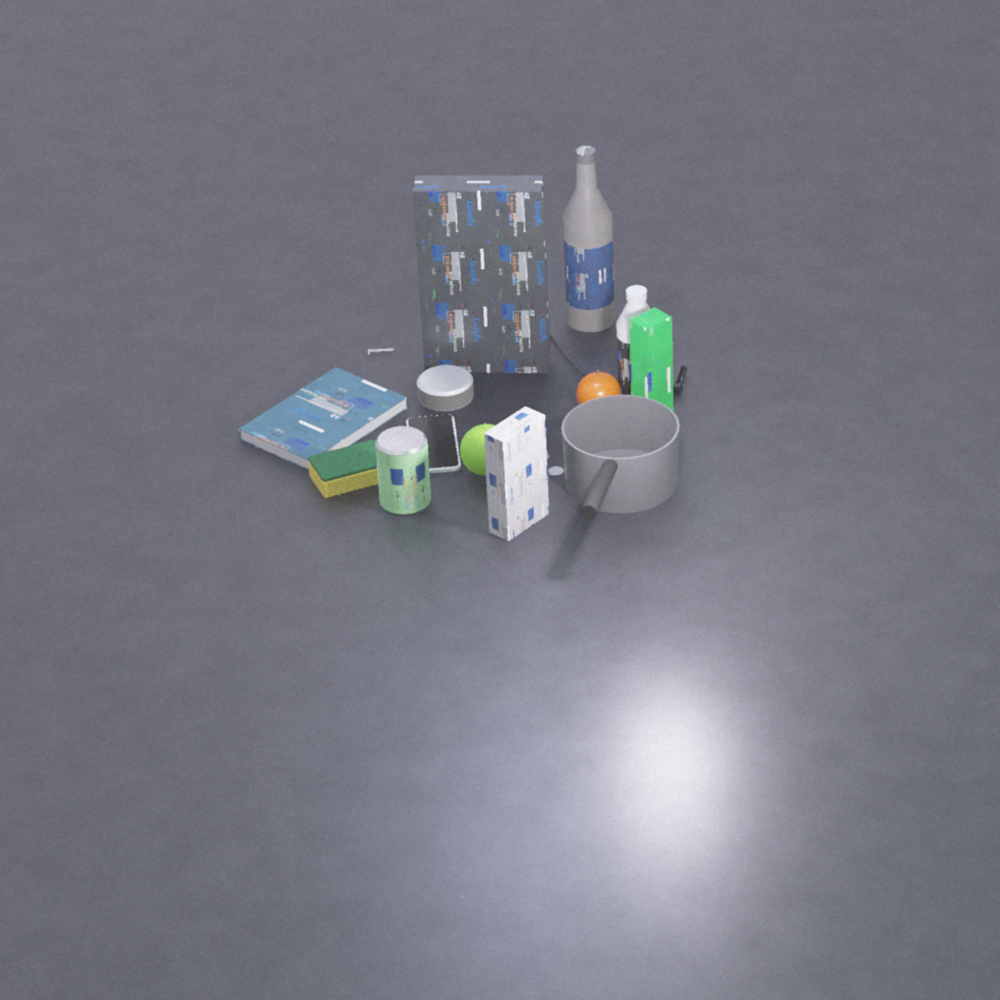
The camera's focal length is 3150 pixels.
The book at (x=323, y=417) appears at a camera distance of 4.7 m.
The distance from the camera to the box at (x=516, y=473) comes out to 4.4 m.
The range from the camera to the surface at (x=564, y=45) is 5.8 m.
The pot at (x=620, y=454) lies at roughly 4.6 m from the camera.
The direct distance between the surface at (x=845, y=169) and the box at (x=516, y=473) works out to 1.2 m.
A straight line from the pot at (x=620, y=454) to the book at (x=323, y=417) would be 0.5 m long.
